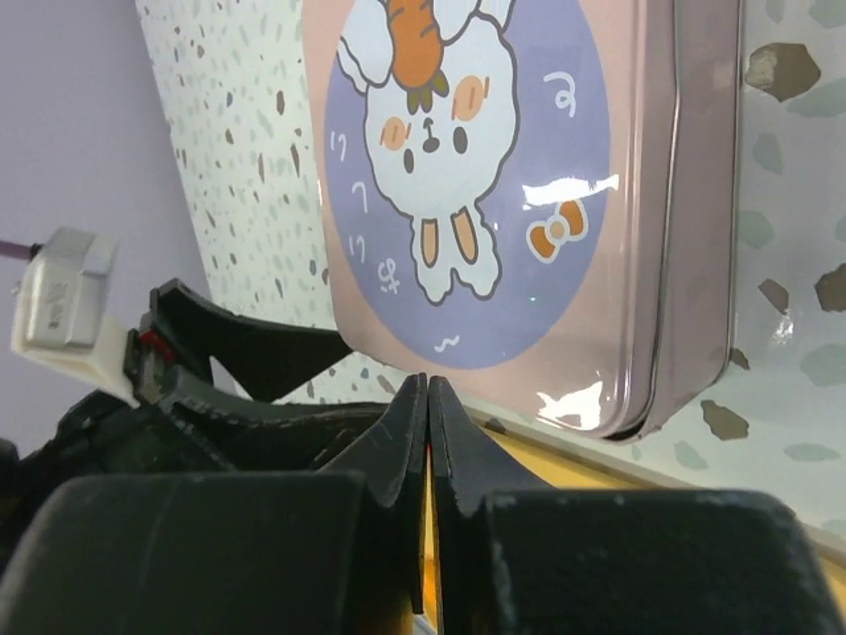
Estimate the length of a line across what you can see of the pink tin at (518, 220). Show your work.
True span ≈ 18.4 cm
Edges: (325, 220), (731, 220)
Apparent span = 731 - 325 = 406 px
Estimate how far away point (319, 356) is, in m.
0.346
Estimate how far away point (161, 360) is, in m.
0.263
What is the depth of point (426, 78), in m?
0.194
